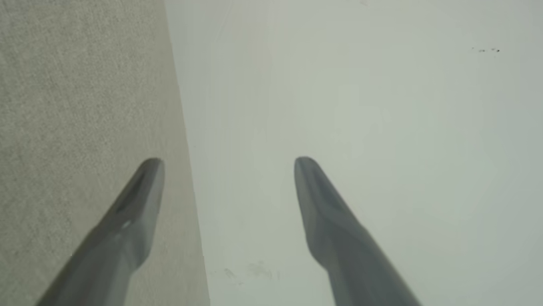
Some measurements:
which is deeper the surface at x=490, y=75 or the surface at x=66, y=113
Of the surface at x=490, y=75 and the surface at x=66, y=113, the one sitting further away is the surface at x=490, y=75.

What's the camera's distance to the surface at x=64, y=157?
The camera is separated from the surface at x=64, y=157 by 0.167 metres.

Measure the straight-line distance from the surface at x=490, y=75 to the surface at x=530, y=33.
The segment joining the surface at x=490, y=75 and the surface at x=530, y=33 has a length of 0.086 metres.

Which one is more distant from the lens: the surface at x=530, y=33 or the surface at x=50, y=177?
Given the surface at x=530, y=33 and the surface at x=50, y=177, the farther one from the lens is the surface at x=530, y=33.

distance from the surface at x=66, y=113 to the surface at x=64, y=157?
Measured point to point, the surface at x=66, y=113 and the surface at x=64, y=157 are 0.024 metres apart.

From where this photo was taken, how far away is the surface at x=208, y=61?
The surface at x=208, y=61 has a depth from the camera of 0.607 metres.

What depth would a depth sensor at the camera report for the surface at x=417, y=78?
The depth of the surface at x=417, y=78 is 0.620 metres.

